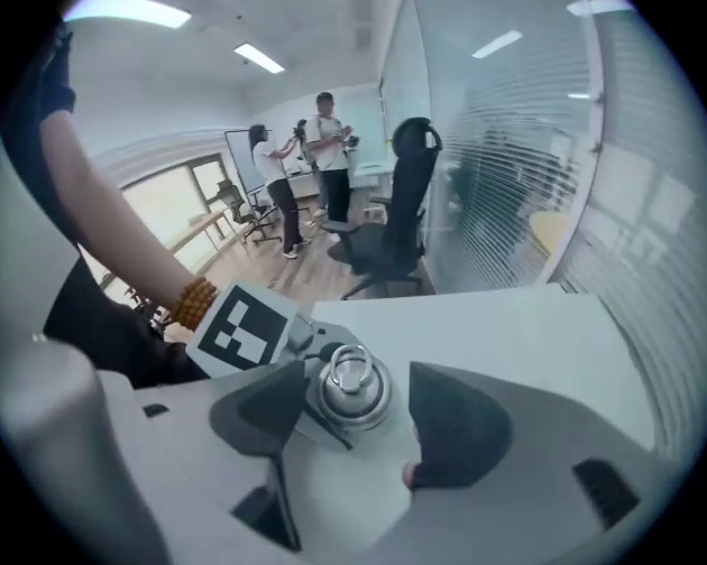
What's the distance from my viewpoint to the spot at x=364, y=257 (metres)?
About 0.968 m from the camera.
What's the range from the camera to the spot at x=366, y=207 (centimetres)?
303.7 cm or so.
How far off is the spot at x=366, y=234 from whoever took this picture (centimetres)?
Roughly 115.4 cm.
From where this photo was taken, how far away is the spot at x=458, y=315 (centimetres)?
About 28.1 cm from the camera.
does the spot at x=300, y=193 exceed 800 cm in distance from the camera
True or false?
False.
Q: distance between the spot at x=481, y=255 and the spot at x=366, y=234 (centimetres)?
About 73.1 cm.
